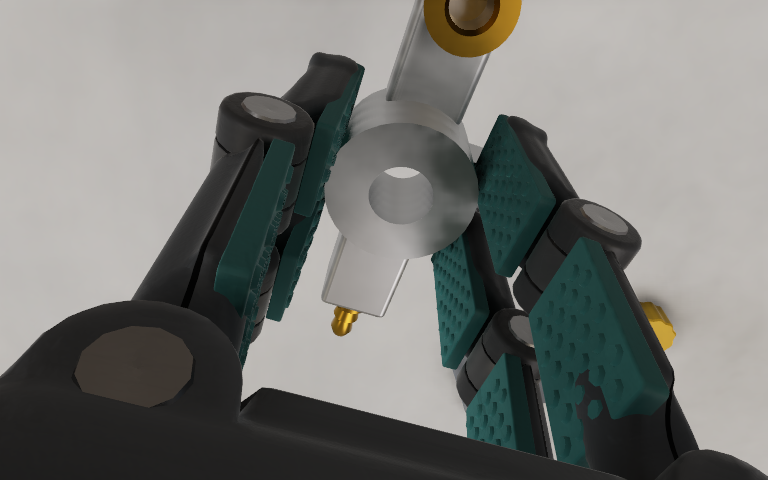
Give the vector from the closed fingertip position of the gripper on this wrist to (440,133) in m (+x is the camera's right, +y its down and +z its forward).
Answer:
(0.009, -0.016, -0.008)

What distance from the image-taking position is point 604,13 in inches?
9.02

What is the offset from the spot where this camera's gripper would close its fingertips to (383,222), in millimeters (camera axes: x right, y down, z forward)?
(-4, 5, 6)

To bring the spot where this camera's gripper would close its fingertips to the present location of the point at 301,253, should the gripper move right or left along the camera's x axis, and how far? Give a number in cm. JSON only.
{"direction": "left", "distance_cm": 2.2}

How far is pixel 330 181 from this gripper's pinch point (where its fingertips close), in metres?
0.019

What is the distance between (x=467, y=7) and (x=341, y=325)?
0.109m

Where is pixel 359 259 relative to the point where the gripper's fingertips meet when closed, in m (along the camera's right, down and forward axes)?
(-0.012, 0.016, 0.023)

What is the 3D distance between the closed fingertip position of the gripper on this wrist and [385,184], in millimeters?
24

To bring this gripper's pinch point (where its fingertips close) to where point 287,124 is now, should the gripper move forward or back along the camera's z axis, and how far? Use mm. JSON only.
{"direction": "back", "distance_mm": 47}

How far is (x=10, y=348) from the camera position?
1.217 feet

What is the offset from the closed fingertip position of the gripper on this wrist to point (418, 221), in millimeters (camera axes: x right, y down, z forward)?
(5, 5, 6)

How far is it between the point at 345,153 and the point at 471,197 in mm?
34

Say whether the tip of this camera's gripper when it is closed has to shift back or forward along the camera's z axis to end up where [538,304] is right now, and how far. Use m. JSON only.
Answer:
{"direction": "back", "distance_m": 0.035}

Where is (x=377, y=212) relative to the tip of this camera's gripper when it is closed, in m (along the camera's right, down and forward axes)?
(-0.006, 0.002, 0.006)

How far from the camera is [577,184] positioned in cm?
27.6

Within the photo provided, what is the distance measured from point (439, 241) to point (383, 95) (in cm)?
4.4

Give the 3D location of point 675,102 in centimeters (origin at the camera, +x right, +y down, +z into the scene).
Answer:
(14.5, -6.8, 24.9)

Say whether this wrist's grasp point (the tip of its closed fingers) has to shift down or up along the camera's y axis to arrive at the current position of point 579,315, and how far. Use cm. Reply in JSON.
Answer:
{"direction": "down", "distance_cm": 2.1}

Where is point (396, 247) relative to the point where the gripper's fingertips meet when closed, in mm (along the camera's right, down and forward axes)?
(-1, 12, 11)

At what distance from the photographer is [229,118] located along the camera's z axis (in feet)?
0.259
